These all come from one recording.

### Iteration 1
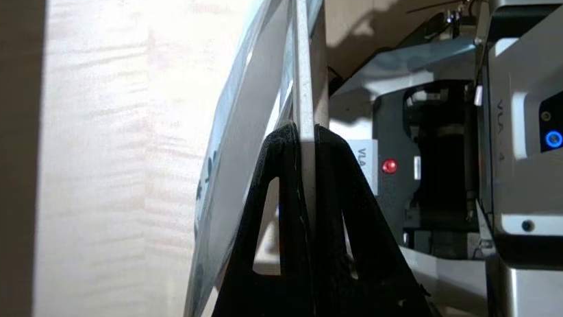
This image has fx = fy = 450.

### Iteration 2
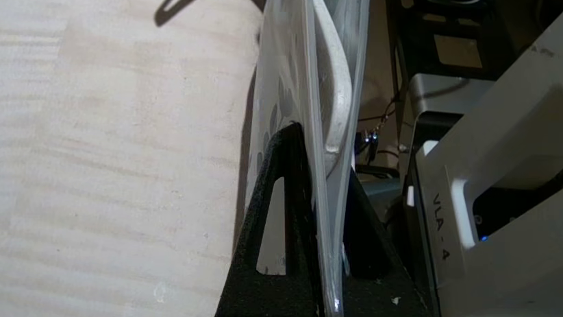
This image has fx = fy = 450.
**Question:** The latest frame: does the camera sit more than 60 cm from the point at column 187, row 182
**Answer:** Nope.

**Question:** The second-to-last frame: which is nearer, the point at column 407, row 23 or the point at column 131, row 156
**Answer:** point at column 131, row 156

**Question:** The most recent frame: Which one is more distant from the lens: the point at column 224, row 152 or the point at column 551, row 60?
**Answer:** point at column 551, row 60

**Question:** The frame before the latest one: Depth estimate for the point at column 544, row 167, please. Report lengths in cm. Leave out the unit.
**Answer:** 36.4

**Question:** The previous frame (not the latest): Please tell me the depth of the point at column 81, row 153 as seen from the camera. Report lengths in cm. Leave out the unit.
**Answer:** 32.4

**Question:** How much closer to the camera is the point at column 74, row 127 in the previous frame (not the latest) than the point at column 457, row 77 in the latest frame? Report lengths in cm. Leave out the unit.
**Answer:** 19.0

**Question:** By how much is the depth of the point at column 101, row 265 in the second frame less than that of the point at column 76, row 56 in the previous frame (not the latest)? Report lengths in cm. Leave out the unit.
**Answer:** 13.0

